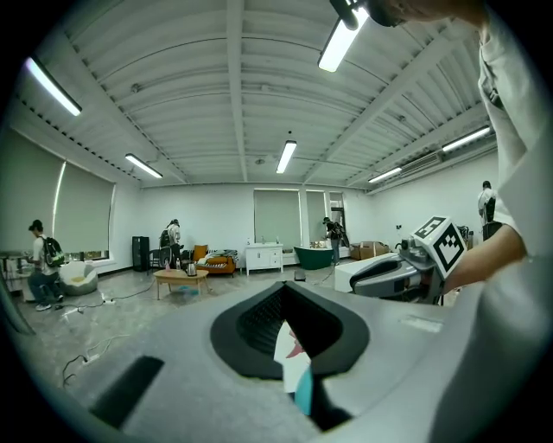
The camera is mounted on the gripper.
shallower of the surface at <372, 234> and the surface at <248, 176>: The surface at <248, 176>
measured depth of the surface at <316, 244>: 14.0 feet
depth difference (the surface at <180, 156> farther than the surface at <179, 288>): 1.1 feet
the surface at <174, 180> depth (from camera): 11.2 feet
